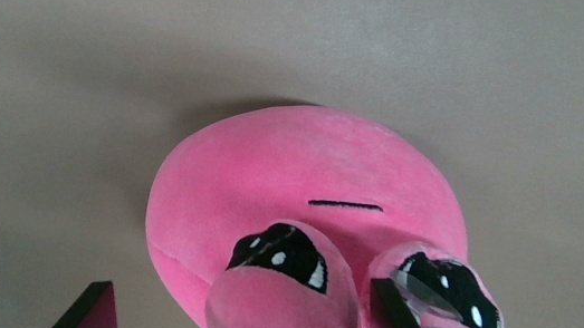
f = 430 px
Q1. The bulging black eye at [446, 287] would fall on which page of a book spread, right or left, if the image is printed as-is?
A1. right

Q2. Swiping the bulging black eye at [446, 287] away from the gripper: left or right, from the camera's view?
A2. right

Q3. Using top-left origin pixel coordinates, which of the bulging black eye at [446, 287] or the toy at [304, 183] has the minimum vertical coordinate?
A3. the toy

